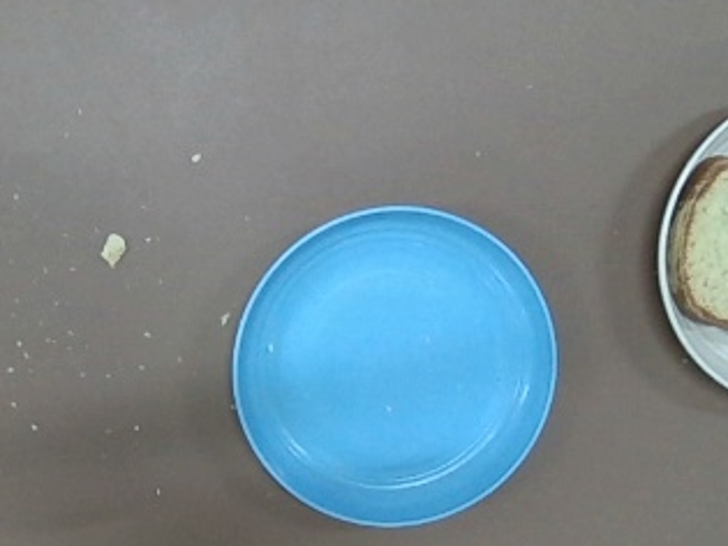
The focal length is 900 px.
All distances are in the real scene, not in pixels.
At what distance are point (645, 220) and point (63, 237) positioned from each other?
36.4 cm

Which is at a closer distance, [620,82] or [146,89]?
[146,89]

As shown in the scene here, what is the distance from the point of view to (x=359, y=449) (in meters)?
0.572

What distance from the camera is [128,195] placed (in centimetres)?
54.1

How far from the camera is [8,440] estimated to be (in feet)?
1.772

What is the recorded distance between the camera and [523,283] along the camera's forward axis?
563 mm

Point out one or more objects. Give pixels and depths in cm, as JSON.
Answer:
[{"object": "blue plate", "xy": [396, 366], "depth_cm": 57.2}]

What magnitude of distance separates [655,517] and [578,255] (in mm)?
183

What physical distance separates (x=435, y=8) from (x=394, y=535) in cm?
33.3

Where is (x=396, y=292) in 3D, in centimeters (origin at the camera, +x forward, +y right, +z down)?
(56.7, 1.9, 1.3)

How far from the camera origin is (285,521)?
573 mm

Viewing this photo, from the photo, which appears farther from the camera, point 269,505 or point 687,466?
point 687,466

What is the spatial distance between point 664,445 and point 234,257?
1.005 feet

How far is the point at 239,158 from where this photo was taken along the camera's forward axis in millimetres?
550

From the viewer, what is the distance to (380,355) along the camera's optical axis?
0.569 meters

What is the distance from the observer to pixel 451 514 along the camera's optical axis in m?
0.568

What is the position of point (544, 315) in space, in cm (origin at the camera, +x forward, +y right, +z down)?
(56.3, 10.7, 2.7)

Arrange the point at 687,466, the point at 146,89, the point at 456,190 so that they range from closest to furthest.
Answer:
1. the point at 146,89
2. the point at 456,190
3. the point at 687,466
